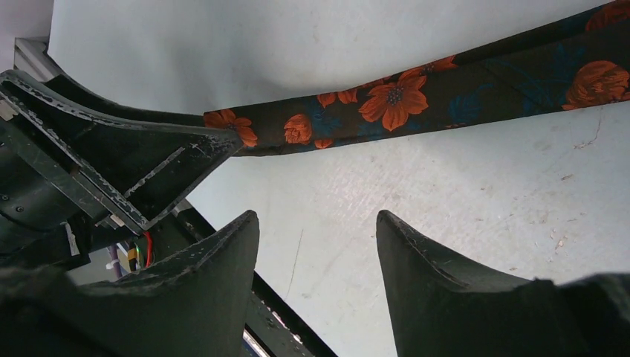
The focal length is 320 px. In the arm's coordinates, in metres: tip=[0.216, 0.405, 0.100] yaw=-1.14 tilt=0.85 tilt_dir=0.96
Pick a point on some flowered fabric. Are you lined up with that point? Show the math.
Flowered fabric: at (552, 70)
Going straight down, the gripper lands at: (382, 184)
Offset right in the picture ~ 0.091 m
Offset up in the picture ~ 0.069 m
Picture right, in the arm's axes = (cos(yaw), sin(yaw)) = (cos(-1.14), sin(-1.14)) = (0.418, -0.909)
Picture up, in the arm's axes = (-sin(yaw), cos(yaw)) = (0.909, 0.418)
Move = offset right * picture right + offset up * picture up = 0.091 * (0.418, -0.909) + 0.069 * (0.909, 0.418) = (0.101, -0.054) m
Target = tip + move = (0.216, 0.405) + (0.101, -0.054) = (0.317, 0.351) m
Distance to move = sqrt(0.101**2 + (-0.054)**2) = 0.115 m
Lined up (within 0.02 m)? 0.115 >= 0.02, so no
